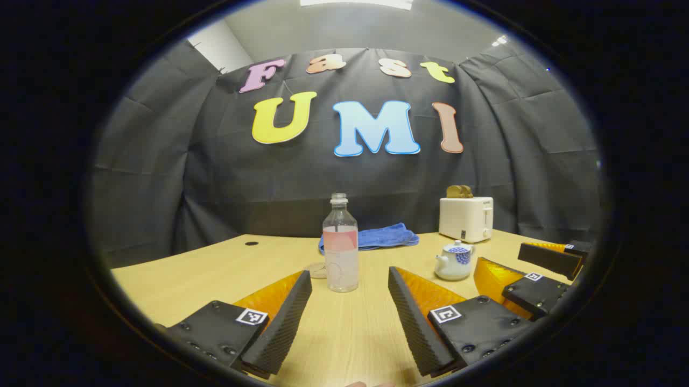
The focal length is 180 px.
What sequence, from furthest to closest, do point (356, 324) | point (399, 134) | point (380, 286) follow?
point (399, 134) → point (380, 286) → point (356, 324)

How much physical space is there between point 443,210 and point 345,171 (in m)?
0.46

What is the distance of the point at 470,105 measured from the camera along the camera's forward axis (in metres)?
0.71

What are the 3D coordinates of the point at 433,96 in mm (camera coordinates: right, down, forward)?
(505, -647, 720)

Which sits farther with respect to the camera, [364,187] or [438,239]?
[364,187]

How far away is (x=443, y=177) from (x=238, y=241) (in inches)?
40.27

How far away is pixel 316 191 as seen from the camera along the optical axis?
0.73 m

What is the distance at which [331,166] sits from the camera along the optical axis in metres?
0.73

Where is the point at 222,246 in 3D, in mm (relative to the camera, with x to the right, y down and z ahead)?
(-526, 243, 572)

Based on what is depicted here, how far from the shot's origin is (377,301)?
0.26 meters

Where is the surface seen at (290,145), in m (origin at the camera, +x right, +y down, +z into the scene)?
(-0.249, -0.268, 0.738)

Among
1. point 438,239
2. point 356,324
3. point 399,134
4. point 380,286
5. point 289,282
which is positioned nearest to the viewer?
point 289,282

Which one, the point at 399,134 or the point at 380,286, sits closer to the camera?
the point at 380,286

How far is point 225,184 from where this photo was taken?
73.5 centimetres

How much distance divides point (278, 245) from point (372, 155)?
590mm

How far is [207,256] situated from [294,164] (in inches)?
22.55

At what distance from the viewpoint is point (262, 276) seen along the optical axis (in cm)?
35.7

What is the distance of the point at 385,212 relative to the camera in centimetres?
72.8

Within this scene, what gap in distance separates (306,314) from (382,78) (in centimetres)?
114.6

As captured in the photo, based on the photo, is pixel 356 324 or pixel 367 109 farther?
pixel 367 109

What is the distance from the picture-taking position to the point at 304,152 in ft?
2.42

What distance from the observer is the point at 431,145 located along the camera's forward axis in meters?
0.72

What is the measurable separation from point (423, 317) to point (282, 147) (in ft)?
2.72
